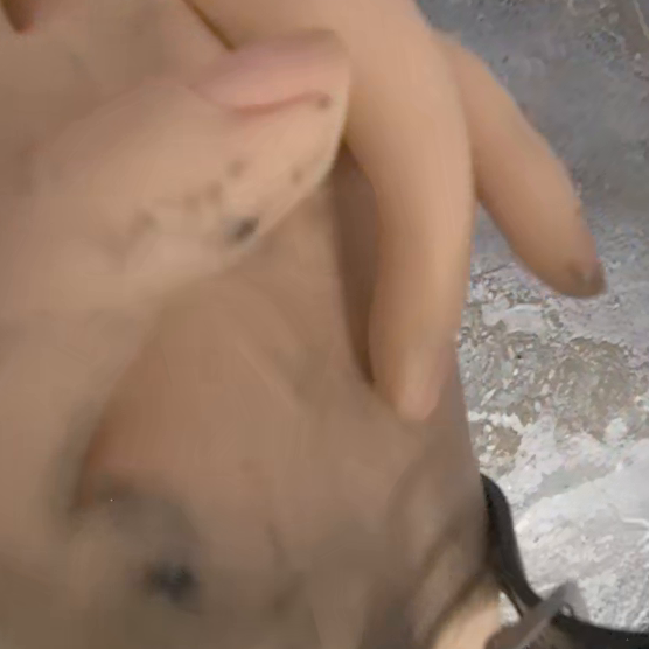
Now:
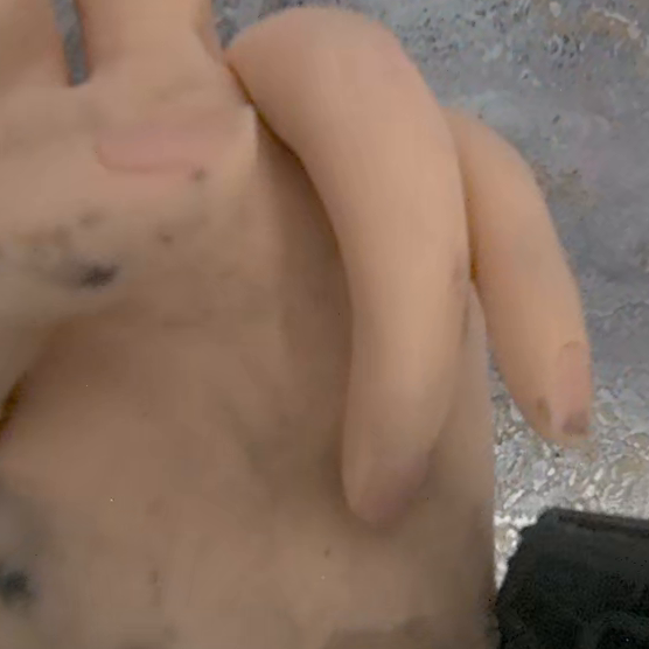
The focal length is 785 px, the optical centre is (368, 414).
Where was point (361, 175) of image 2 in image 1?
moved
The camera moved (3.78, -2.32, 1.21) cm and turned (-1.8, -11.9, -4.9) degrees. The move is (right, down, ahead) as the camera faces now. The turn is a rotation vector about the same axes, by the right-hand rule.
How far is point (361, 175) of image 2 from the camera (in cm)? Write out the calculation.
Match in image 1: it moved, so can't triangulate
Depth ≈ 8.7 cm
